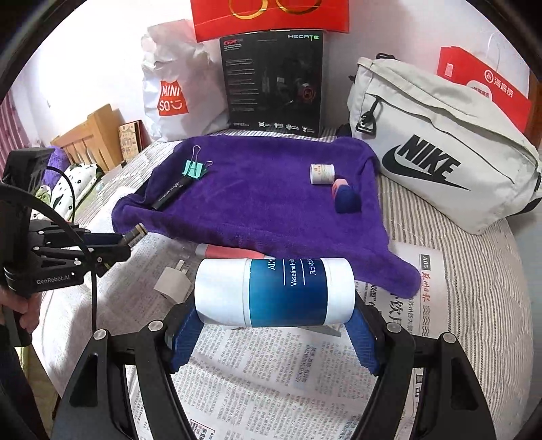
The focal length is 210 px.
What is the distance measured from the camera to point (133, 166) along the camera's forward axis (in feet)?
1.299

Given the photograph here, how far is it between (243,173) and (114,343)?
0.982ft

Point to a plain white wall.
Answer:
(84, 61)

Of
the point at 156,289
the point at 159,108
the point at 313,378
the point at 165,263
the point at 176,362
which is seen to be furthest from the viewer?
the point at 159,108

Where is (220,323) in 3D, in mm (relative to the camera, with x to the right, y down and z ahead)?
(-27, 45, 91)

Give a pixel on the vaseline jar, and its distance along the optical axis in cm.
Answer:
(275, 292), 8.9 cm

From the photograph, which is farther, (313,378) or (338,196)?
(338,196)

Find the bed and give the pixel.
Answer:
(480,270)

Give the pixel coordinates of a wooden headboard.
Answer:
(89, 134)

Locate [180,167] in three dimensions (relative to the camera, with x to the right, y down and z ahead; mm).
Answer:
(-170, -112, 334)

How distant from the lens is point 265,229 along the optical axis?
24.4 cm

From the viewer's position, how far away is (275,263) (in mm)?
99

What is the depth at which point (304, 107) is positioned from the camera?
36.5 centimetres

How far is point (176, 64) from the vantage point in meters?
0.273

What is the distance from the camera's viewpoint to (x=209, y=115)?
0.410m

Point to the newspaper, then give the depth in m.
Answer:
[271, 371], 0.145 m

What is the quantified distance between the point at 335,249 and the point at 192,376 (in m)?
0.173

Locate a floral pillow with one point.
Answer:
(73, 183)

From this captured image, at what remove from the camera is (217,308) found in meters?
0.088

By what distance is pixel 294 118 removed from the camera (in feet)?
1.284

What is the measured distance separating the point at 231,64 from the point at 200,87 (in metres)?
0.082

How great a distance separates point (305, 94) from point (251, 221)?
0.282m

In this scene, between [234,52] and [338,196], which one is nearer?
[338,196]
